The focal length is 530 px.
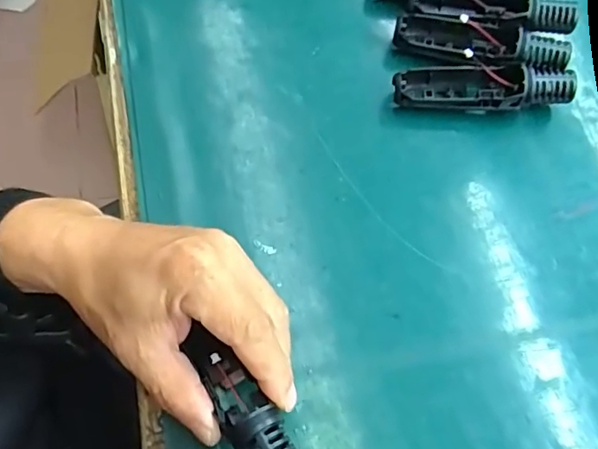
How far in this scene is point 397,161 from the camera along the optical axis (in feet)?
1.226

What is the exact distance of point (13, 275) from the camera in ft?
0.930

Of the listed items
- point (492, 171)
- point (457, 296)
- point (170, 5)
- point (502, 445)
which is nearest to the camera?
point (502, 445)

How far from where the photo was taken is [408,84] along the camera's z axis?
15.11 inches

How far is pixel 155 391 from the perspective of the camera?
0.867ft

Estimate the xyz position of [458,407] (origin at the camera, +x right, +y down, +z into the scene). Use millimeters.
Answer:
(92, 106, 310)

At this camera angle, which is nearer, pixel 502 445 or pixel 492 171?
pixel 502 445

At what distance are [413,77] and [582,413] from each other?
242 millimetres

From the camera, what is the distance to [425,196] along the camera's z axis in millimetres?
361

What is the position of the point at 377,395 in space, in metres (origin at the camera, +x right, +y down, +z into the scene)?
(0.046, 0.099, 0.311)

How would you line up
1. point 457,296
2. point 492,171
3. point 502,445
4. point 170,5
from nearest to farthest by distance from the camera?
point 502,445 → point 457,296 → point 492,171 → point 170,5

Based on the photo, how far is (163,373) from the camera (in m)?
0.263

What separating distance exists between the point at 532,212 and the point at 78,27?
4.676ft

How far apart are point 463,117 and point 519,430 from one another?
0.691ft

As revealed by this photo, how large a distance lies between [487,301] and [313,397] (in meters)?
0.124

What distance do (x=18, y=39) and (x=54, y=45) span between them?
91 millimetres

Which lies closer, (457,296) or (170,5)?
(457,296)

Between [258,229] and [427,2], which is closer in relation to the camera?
[258,229]

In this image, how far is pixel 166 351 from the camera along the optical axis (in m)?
0.264

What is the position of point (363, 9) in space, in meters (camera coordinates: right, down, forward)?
(0.051, -0.172, 0.427)

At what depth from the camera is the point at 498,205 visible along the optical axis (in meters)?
0.360

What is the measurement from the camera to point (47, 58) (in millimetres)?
1421

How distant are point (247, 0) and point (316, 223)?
7.46 inches
